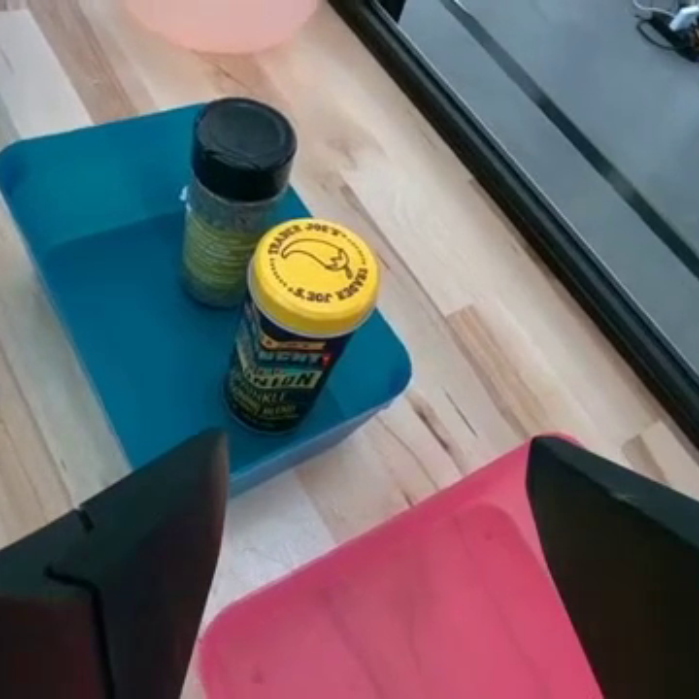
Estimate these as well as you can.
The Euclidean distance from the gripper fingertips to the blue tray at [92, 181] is 0.28 meters.
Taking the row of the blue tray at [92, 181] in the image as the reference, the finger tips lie below it.
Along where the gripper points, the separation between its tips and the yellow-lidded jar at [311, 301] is 0.12 meters.
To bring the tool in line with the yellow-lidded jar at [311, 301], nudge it left.
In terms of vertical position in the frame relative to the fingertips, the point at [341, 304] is further up.
